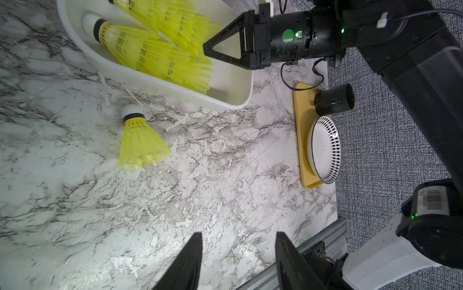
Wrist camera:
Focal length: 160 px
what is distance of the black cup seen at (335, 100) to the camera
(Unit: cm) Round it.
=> 51 cm.
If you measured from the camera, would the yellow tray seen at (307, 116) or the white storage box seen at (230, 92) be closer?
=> The white storage box.
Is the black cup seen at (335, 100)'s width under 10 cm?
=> Yes.
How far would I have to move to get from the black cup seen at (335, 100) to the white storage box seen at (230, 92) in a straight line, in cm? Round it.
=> 37 cm.
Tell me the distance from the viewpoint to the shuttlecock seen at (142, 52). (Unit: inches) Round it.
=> 8 in.
